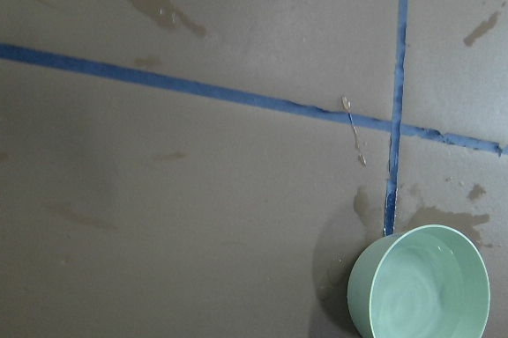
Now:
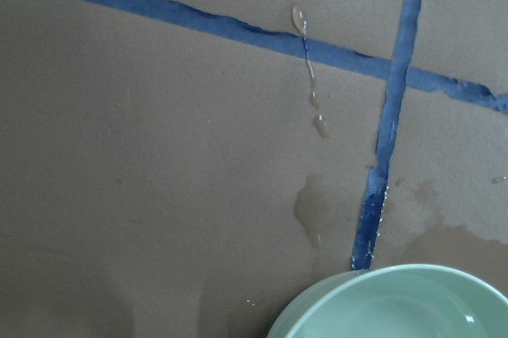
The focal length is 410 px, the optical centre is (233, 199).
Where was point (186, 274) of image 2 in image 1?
[304, 248]
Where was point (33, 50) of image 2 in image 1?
[217, 133]
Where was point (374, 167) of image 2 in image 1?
[389, 179]
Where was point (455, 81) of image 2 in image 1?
[423, 129]
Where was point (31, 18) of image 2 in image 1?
[214, 115]
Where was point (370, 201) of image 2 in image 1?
[389, 197]
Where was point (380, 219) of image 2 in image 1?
[395, 207]
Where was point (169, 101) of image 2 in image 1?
[287, 154]
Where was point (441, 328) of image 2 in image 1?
[432, 261]
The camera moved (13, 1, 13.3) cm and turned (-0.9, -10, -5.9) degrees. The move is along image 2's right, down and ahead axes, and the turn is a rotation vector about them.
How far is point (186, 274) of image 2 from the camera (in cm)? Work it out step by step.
In image 1: (304, 248)
Lens distortion: small
With the camera's turn undone = (304, 248) rotated by (0.9, 10, 5.9) degrees = (375, 255)
Shift in x = 375 - 186 = 189 px
Pixels from centre = 375 - 233 = 142 px
Depth = (focal length · move right - pixels from centre · move ahead) / shift = (410 · 13 - 142 · 13.3) / 189 = (5330 - 1888.6) / 189 = 3441.4 / 189 = 18.2 cm
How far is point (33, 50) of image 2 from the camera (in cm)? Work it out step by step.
In image 1: (217, 133)
Lens distortion: small
With the camera's turn undone = (217, 133) rotated by (0.9, 10, 5.9) degrees = (296, 128)
Shift in x = 296 - 33 = 263 px
Pixels from centre = 296 - 233 = 63 px
Depth = (focal length · move right - pixels from centre · move ahead) / shift = (410 · 13 - 63 · 13.3) / 263 = (5330 - 837.9) / 263 = 4492.1 / 263 = 17.1 cm
